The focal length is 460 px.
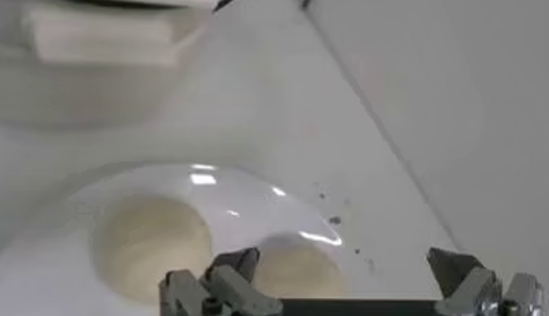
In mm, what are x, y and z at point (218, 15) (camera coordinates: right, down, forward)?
(-66, -171, 553)

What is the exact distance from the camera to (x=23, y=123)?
0.368 metres

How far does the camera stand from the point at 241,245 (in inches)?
15.32

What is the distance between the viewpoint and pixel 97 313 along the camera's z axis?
1.031ft

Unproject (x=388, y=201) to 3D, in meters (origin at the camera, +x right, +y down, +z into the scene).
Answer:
(0.129, 0.050, 0.505)

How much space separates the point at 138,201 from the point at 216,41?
0.247 meters

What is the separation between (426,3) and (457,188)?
213mm

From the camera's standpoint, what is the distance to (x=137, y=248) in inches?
12.41

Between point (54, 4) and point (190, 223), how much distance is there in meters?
0.162

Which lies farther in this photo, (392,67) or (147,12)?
(392,67)

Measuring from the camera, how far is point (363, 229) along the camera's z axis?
0.467m

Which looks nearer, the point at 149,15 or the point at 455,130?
the point at 149,15

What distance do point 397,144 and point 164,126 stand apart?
0.287 m

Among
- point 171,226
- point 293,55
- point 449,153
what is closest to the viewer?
point 171,226

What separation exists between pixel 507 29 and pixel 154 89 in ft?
1.132

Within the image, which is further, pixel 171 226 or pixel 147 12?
pixel 171 226

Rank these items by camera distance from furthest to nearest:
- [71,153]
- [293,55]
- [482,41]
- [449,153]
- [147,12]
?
[293,55]
[449,153]
[482,41]
[71,153]
[147,12]

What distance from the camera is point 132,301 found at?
32.7 centimetres

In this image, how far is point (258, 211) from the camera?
40.5 cm

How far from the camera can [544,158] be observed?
0.423 meters

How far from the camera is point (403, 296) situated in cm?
44.0

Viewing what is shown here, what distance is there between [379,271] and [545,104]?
0.230 m

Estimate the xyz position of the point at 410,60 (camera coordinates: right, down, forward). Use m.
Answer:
(0.161, -0.115, 0.524)
